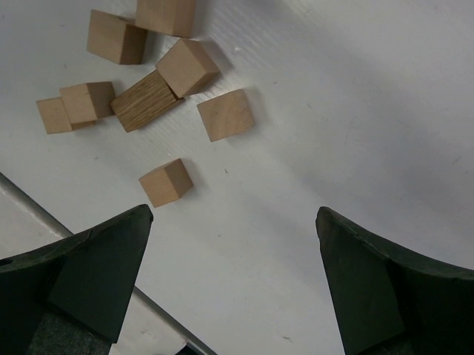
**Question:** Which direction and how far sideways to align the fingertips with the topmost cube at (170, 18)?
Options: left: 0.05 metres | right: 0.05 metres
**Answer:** left: 0.05 metres

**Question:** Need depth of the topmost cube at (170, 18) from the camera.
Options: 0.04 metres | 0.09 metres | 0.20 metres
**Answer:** 0.20 metres

